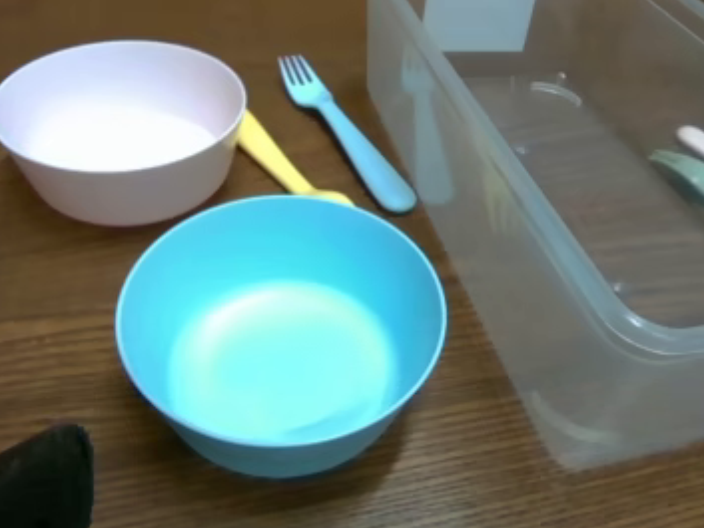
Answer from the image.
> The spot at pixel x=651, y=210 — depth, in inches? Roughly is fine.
15 inches
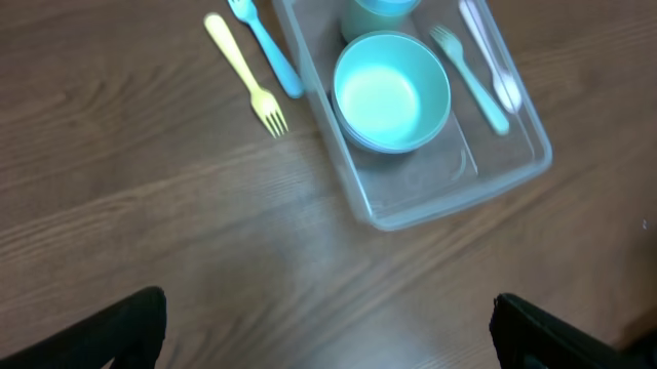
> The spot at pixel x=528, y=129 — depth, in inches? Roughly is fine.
12 inches
